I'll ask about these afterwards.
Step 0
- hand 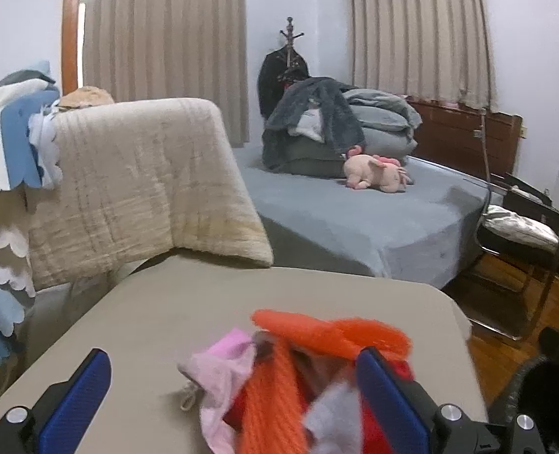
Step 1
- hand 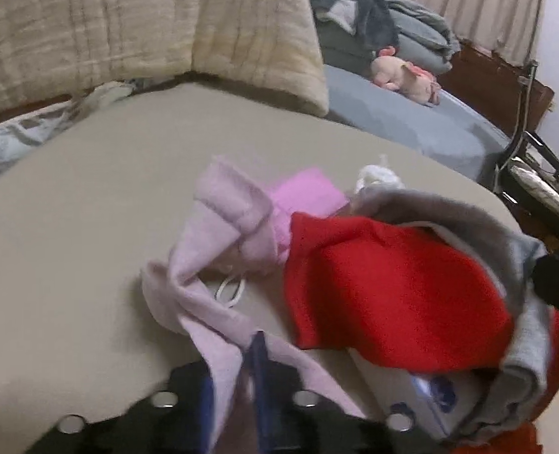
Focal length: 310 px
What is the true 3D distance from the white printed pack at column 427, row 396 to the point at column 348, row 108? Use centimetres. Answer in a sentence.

The vector from the white printed pack at column 427, row 396 to the point at column 348, row 108 has a length of 70.2cm.

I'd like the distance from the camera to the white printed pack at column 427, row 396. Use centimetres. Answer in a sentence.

The estimated depth of the white printed pack at column 427, row 396 from the camera is 10.2cm.

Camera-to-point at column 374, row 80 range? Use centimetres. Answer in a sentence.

In camera coordinates, the point at column 374, row 80 has a depth of 110.2cm.

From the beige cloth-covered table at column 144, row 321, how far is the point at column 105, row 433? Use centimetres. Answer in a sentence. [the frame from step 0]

The beige cloth-covered table at column 144, row 321 and the point at column 105, row 433 sit about 18.6cm from each other.

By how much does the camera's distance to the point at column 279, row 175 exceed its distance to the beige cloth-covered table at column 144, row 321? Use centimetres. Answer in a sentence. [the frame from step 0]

Subtracting the depth of the beige cloth-covered table at column 144, row 321 from that of the point at column 279, row 175 gives 111.7cm.

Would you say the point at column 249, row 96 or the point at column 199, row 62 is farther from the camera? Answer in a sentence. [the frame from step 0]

Of the point at column 249, row 96 and the point at column 199, row 62, the more distant from the viewpoint is the point at column 249, row 96.

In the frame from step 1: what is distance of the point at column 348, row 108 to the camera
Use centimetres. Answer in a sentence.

The distance from the camera to the point at column 348, row 108 comes out to 69.7cm.

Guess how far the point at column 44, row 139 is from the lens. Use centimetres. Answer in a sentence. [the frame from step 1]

The point at column 44, row 139 sits 106.2cm from the camera.

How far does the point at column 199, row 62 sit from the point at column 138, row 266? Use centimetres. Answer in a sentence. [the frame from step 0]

A string stretched from the point at column 138, row 266 to the point at column 199, row 62 would measure 234.5cm.

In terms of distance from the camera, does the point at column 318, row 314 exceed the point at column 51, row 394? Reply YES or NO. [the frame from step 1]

YES.

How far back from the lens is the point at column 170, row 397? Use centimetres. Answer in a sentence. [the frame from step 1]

The point at column 170, row 397 lies at roughly 7.2cm from the camera.

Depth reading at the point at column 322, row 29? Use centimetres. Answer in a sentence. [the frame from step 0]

The camera is separated from the point at column 322, row 29 by 292.3cm.

